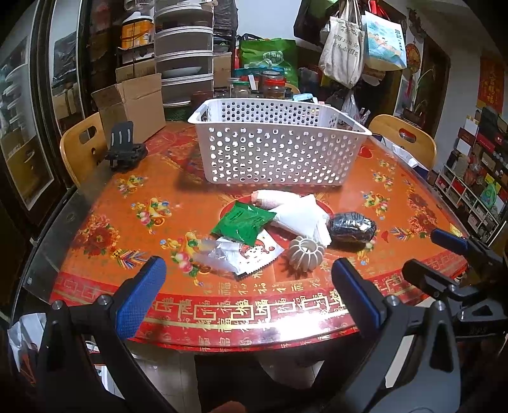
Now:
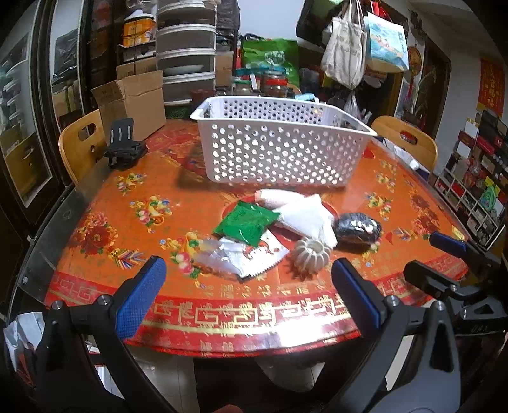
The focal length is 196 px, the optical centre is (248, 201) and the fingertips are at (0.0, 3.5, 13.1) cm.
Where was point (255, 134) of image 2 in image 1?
[251, 137]
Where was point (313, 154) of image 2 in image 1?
[309, 155]
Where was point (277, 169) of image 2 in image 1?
[274, 170]
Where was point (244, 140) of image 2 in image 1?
[241, 142]
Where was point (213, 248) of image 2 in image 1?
[211, 248]
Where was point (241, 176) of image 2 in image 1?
[238, 177]
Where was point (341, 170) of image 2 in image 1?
[337, 169]
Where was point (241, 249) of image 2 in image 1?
[238, 248]
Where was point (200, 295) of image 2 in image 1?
[199, 293]
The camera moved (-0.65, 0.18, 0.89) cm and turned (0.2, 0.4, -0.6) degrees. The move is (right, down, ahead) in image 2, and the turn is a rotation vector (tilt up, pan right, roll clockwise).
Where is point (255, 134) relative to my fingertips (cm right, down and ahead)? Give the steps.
In image 1: (251, 137)
Lens distortion: small
With the camera's turn undone = (251, 137) rotated by (-0.2, -0.4, 0.6) degrees = (250, 138)
Parallax in x = 250 − 255 = -5 px, too small to triangulate
Depth ≈ 27.0 cm
Right of the camera ≈ 1.0 cm
Down from the camera ≈ -9.6 cm
From the fingertips = (right, down, depth) − fingertips = (1.0, -9.6, 27.0) − (0.0, 3.5, 13.1) = (1.0, -13.1, 13.9) cm
Between the fingers? no
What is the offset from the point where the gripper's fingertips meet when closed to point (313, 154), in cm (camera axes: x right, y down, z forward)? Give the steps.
In image 1: (309, 155)
Lens distortion: small
With the camera's turn undone = (309, 155) rotated by (-0.2, -0.4, 0.6) degrees = (308, 156)
Parallax in x = 308 − 313 = -5 px, too small to triangulate
Depth ≈ 29.4 cm
Right of the camera ≈ 10.4 cm
Down from the camera ≈ -7.5 cm
From the fingertips = (right, down, depth) − fingertips = (10.4, -7.5, 29.4) − (0.0, 3.5, 13.1) = (10.4, -11.0, 16.3) cm
Between the fingers? no
